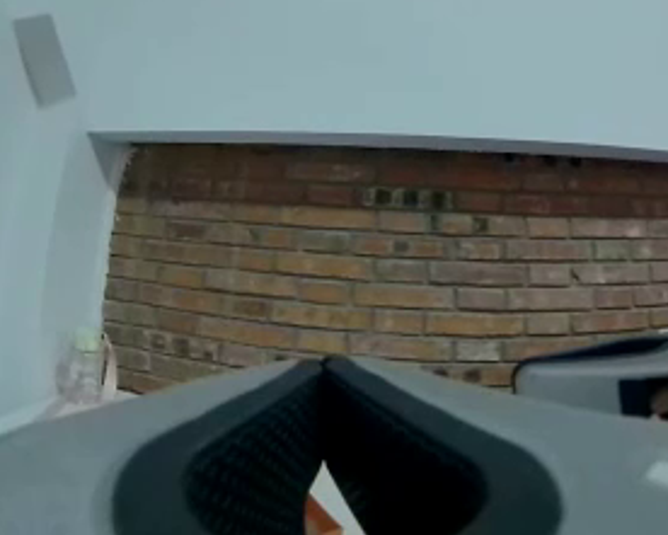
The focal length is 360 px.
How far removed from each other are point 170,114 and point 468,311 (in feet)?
2.771

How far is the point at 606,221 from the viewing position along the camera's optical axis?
82.7cm

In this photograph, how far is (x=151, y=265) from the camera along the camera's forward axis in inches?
36.21

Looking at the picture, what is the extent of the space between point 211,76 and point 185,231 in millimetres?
404

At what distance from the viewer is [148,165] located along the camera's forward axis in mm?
928

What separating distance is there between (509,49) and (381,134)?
0.377m

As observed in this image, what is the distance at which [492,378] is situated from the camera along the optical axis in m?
0.843

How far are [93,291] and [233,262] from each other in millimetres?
408

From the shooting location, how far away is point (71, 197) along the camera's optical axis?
0.777 m

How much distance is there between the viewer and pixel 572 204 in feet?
2.741

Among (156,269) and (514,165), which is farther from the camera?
(156,269)

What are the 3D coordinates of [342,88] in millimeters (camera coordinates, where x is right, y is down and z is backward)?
(20, -388, -728)

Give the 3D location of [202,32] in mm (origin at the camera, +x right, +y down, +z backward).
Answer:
(-336, -576, -756)

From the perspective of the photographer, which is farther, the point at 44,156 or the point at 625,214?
the point at 625,214

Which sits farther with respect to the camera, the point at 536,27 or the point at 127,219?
the point at 127,219

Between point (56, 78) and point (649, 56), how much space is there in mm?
1522

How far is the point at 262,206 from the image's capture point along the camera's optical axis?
2.949 ft

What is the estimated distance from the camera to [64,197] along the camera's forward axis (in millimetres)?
753

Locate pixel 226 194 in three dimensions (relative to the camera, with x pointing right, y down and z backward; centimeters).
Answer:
(-28.0, -18.2, -90.7)

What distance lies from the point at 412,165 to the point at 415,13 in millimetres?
375

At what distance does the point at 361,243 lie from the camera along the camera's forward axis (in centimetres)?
87.7
